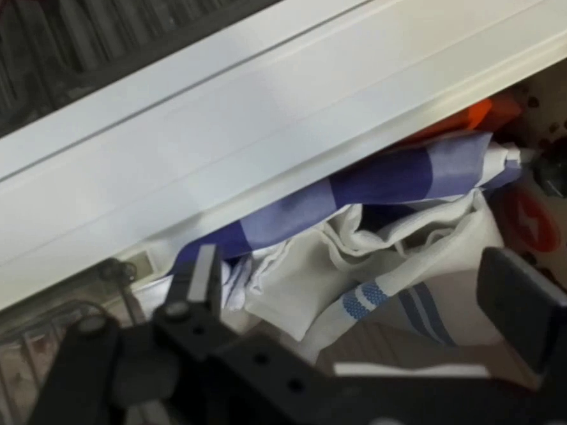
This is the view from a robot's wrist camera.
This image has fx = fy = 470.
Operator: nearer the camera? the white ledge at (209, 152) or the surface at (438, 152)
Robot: the white ledge at (209, 152)
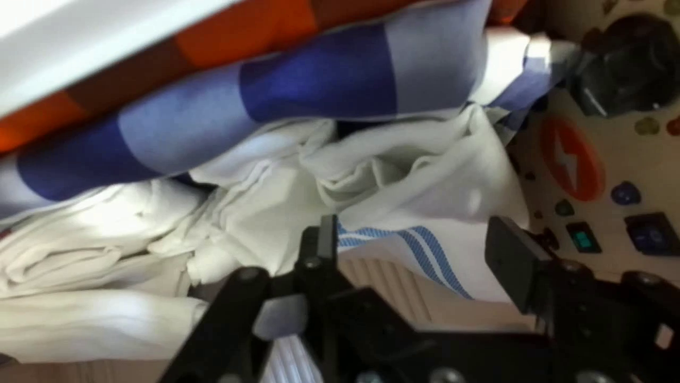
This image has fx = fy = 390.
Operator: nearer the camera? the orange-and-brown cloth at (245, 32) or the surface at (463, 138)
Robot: the orange-and-brown cloth at (245, 32)
